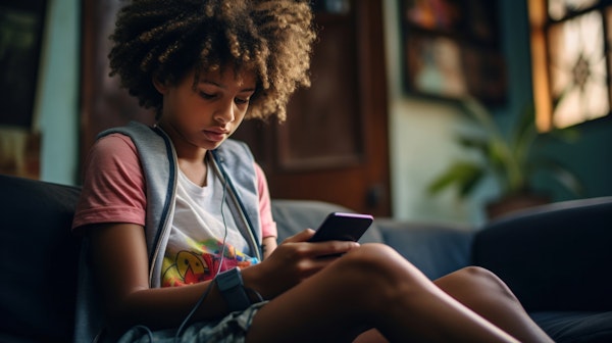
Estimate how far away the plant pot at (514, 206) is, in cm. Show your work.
Edges: (486, 213), (547, 196)
Actual span ≈ 38.0 cm
Apparent span = √((547 - 486)² + (213 - 196)²) = 63 px
Focal length ≈ 650 px
Depth = focal length × actual span / apparent span = 650 × 38.0 / 63 = 392.1 cm
